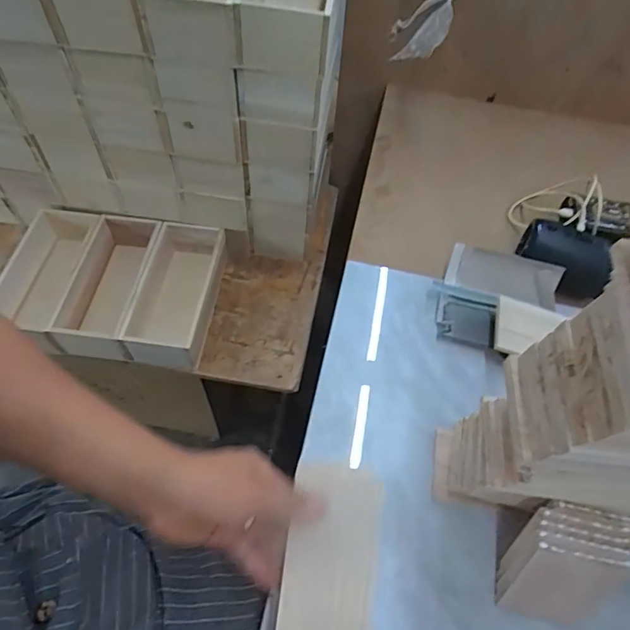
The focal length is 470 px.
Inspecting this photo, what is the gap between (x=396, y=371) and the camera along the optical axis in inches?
21.68

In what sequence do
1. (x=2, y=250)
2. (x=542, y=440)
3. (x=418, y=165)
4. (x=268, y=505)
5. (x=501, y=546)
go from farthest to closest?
1. (x=2, y=250)
2. (x=418, y=165)
3. (x=501, y=546)
4. (x=268, y=505)
5. (x=542, y=440)

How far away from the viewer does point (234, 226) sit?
839mm

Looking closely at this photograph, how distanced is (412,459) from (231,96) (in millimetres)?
515

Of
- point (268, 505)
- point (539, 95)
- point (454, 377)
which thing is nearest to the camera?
point (268, 505)

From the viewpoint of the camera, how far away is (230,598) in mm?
424

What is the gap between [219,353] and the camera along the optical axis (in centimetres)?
82.3

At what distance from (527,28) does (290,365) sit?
66.2cm

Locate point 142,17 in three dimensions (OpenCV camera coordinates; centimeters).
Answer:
(-20.2, -34.8, 55.1)

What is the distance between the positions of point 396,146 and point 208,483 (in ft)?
2.041

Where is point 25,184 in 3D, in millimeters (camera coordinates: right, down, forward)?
(-521, -235, 850)

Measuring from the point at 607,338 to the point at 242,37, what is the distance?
1.676 feet

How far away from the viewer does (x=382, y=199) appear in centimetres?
70.4

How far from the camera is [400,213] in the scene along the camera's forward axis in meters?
0.707

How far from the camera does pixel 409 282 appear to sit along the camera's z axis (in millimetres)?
609

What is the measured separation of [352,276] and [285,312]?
267 mm

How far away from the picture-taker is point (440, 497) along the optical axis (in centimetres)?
47.9

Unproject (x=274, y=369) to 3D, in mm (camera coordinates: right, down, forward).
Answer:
(-69, 93, 807)

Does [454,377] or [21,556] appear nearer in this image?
[21,556]

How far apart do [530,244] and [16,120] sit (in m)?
0.769

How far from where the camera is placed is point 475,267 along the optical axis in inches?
24.02

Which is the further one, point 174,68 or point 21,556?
point 174,68

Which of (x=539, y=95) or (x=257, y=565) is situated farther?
(x=539, y=95)
